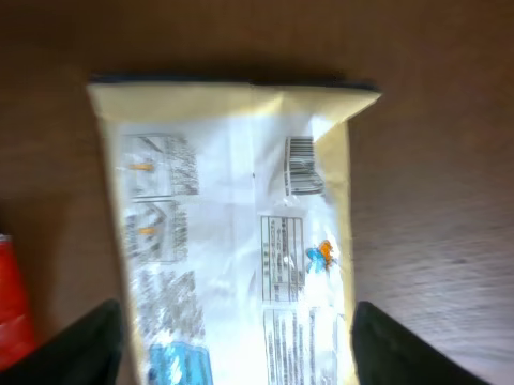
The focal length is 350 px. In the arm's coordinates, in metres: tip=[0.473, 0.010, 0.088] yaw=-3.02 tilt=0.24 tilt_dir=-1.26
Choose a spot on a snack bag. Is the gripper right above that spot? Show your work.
Snack bag: at (195, 230)
Spot straight below the gripper: (245, 219)
Error right in the image ≈ -0.027 m
Error up in the image ≈ -0.004 m
Image right, in the arm's axes = (cos(yaw), sin(yaw)) = (cos(-3.02), sin(-3.02)) = (-0.993, -0.121)
Image up, in the arm's axes = (-sin(yaw), cos(yaw)) = (0.121, -0.993)
Move = error right × image right + error up × image up = -0.027 × (-0.993, -0.121) + (-0.004) × (0.121, -0.993) = (0.026, 0.007) m
Target = tip + move = (0.473, 0.010) + (0.026, 0.007) = (0.499, 0.017) m
Length of the move = √(0.026² + 0.007²) = 0.027 m
Lined up (within 0.02 m)? 0.027 ≥ 0.02, so no
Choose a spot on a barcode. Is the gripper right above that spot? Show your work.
Barcode: at (296, 155)
Spot straight below the gripper: (245, 219)
Error right in the image ≈ 0.025 m
Error up in the image ≈ 0.036 m
Image right, in the arm's axes = (cos(yaw), sin(yaw)) = (cos(-3.02), sin(-3.02)) = (-0.993, -0.121)
Image up, in the arm's axes = (-sin(yaw), cos(yaw)) = (0.121, -0.993)
Move = error right × image right + error up × image up = 0.025 × (-0.993, -0.121) + 0.036 × (0.121, -0.993) = (-0.020, -0.039) m
Target = tip + move = (0.473, 0.010) + (-0.020, -0.039) = (0.453, -0.029) m
Length of the move = √((-0.020)² + (-0.039)²) = 0.044 m
Lined up (within 0.02 m)? 0.044 ≥ 0.02, so no
